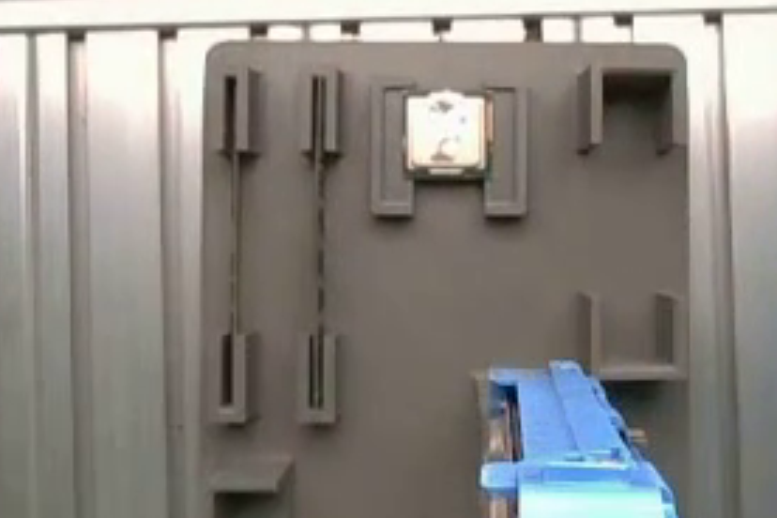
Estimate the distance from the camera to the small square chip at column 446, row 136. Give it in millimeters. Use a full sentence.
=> The camera sees the small square chip at column 446, row 136 at a depth of 464 millimeters.
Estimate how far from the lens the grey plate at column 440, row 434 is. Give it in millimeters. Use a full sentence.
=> Measured from the camera, the grey plate at column 440, row 434 is 470 millimeters away.
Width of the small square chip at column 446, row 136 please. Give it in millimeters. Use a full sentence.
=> To fit around the small square chip at column 446, row 136, the fingers should spread 33 millimeters.
